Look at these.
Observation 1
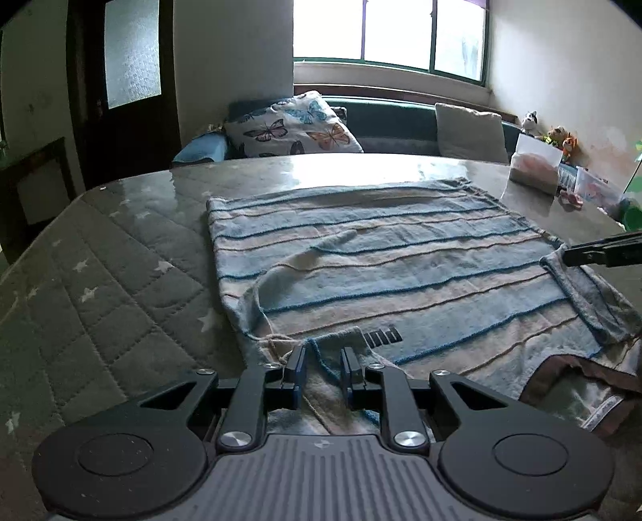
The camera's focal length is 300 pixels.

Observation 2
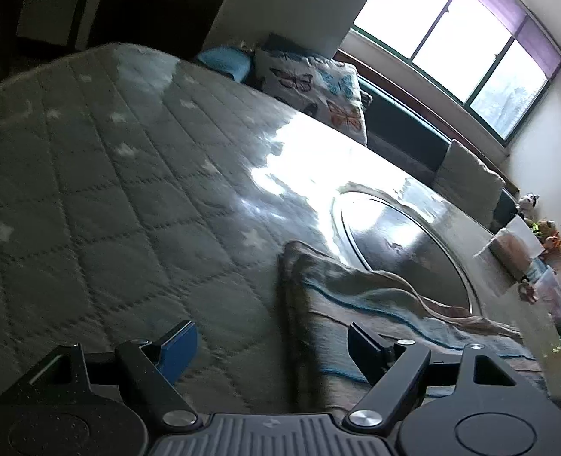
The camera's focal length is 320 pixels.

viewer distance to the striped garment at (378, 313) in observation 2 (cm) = 24.7
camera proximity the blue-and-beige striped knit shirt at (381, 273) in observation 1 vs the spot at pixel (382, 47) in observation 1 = blue-and-beige striped knit shirt at (381, 273) in observation 1
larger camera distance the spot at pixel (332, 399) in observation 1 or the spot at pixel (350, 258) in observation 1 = spot at pixel (350, 258) in observation 1
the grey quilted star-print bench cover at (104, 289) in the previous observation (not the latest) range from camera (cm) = 22.9
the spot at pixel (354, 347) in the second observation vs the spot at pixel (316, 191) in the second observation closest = spot at pixel (354, 347) in the second observation
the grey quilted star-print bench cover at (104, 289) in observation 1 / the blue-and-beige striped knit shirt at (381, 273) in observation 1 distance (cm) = 25.8
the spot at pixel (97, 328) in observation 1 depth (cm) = 19.1
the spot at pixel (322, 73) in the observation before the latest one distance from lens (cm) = 205.7
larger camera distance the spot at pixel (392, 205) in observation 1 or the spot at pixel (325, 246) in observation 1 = spot at pixel (392, 205) in observation 1
